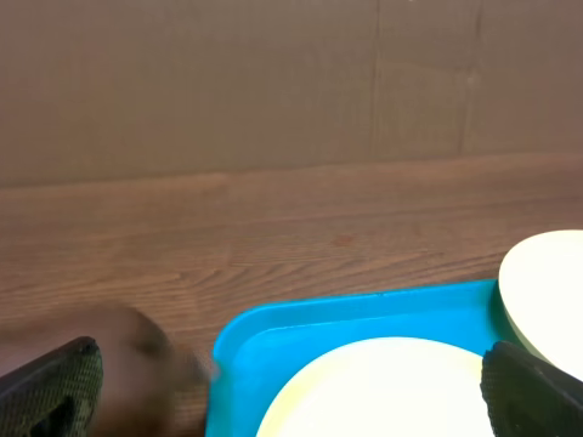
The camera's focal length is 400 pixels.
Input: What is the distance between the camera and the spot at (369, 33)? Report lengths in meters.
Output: 0.548 meters
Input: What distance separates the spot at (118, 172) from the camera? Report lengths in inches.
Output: 24.6 inches
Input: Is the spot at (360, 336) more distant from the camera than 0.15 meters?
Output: Yes
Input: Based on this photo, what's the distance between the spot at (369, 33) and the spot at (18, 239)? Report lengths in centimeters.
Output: 52.7 centimeters
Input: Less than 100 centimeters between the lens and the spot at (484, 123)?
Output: Yes
